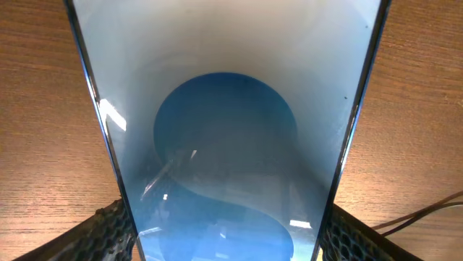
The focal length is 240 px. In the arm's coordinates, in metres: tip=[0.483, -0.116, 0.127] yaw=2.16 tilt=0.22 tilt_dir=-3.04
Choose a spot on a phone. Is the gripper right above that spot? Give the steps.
Phone: pixel (225, 145)
Spot straight below the gripper: (229, 214)
Offset right in the picture ≈ -0.003 m
Offset up in the picture ≈ 0.035 m
Picture right, in the arm's axes = (cos(yaw), sin(yaw)) = (cos(2.16), sin(2.16)) = (-0.556, 0.831)
Picture up, in the arm's axes = (-sin(yaw), cos(yaw)) = (-0.831, -0.556)
Move = offset right × picture right + offset up × picture up = -0.003 × (-0.556, 0.831) + 0.035 × (-0.831, -0.556) = (-0.027, -0.022) m
Target = tip + move = (0.483, -0.116) + (-0.027, -0.022) = (0.456, -0.138) m
Length of the move = √((-0.027)² + (-0.022)²) = 0.035 m
Lined up (within 0.02 m)? 0.035 ≥ 0.02, so no
